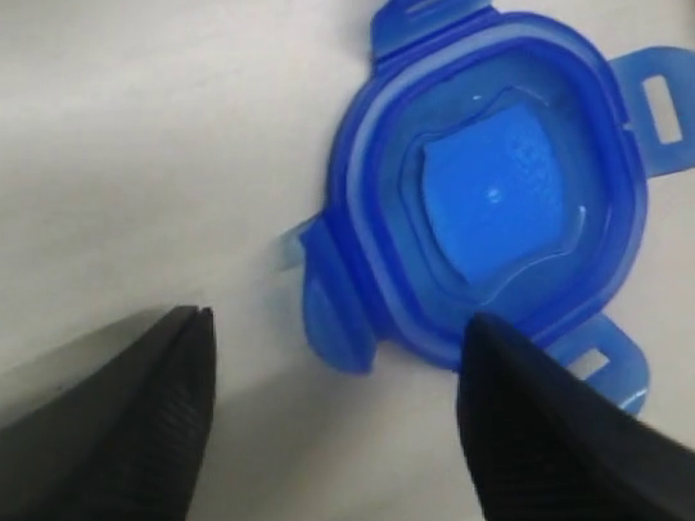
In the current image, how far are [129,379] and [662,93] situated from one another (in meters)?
0.15

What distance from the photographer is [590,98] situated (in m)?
0.16

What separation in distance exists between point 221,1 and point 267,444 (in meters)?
0.09

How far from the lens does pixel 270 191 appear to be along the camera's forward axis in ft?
0.44

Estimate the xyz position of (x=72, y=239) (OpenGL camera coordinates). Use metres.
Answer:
(-0.052, 0.004, -0.121)

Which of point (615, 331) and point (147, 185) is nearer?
point (147, 185)

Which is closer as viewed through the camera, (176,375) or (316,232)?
(176,375)

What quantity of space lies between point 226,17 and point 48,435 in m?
0.09

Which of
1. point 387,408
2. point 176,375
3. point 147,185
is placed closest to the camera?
point 176,375

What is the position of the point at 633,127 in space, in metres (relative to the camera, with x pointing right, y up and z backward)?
(0.075, 0.035, -0.165)

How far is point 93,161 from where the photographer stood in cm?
12.1

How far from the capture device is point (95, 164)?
12.1cm

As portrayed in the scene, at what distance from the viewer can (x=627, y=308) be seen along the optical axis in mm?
177

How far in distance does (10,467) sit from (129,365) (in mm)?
28

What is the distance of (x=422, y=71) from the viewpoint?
14.0cm

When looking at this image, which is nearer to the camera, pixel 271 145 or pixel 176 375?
pixel 176 375

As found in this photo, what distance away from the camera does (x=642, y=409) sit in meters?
0.18

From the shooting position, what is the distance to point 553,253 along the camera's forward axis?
0.535 ft

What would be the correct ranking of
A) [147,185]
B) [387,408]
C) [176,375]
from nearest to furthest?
[176,375] → [147,185] → [387,408]

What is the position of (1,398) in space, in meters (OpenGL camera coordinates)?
(-0.064, -0.026, -0.121)

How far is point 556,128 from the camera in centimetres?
15.8

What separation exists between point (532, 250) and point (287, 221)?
0.214 feet

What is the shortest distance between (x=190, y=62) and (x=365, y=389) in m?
0.08
